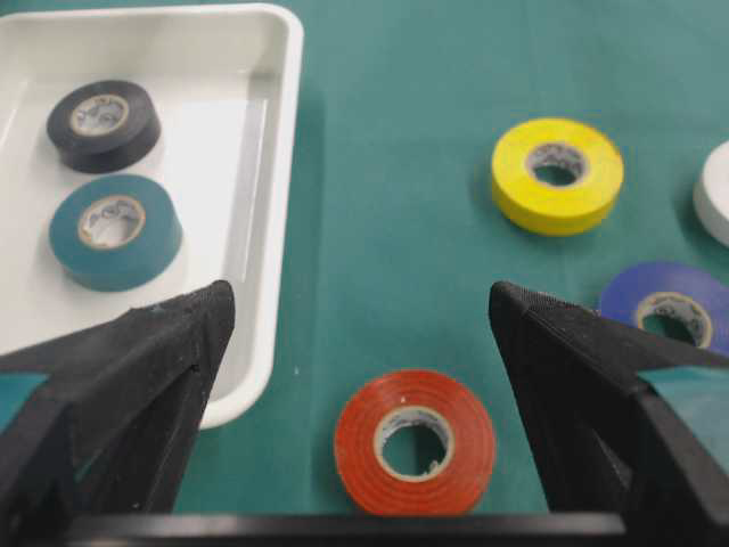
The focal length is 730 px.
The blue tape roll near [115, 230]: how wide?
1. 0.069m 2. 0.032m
1.
